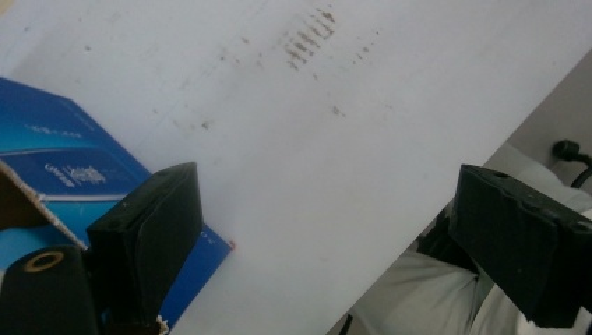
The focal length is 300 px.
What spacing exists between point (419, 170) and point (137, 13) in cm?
35.4

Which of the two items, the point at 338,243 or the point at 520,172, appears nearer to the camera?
the point at 338,243

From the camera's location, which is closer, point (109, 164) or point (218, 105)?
point (109, 164)

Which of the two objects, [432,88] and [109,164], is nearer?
[109,164]

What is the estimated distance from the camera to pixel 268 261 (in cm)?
33.5

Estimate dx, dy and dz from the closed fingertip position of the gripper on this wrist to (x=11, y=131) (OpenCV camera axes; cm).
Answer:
(-20.0, -3.2, 8.8)

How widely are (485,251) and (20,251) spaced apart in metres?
0.231

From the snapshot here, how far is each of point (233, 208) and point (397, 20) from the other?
27.3 cm

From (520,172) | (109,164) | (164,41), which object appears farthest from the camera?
(520,172)

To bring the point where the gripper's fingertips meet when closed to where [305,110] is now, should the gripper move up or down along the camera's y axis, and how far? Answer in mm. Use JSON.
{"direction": "up", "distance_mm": 70}

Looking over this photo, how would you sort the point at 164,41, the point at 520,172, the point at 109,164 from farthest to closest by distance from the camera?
the point at 520,172, the point at 164,41, the point at 109,164

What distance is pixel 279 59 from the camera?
0.330 meters

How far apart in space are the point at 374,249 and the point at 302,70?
212 mm

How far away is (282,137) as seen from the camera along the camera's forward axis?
332 millimetres

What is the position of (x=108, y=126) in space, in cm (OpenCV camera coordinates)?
(-20.7, -4.6, 33.0)

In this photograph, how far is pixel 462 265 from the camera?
55.7 centimetres

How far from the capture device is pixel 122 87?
0.330m

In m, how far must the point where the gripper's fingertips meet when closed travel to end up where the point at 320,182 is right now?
0.221

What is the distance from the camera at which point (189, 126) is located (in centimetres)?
33.1

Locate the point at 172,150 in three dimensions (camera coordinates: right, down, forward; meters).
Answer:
(-0.136, -0.020, 0.332)

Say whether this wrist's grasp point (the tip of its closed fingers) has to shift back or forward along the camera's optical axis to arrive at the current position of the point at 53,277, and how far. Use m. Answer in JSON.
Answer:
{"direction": "back", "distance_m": 0.056}

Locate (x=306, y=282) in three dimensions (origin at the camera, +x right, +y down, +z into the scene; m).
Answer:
(0.011, 0.128, 0.336)

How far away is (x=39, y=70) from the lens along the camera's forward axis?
1.080ft

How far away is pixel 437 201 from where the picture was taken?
1.101ft

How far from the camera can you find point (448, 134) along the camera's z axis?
1.094 ft

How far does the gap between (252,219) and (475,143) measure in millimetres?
261

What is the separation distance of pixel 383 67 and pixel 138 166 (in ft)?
0.932
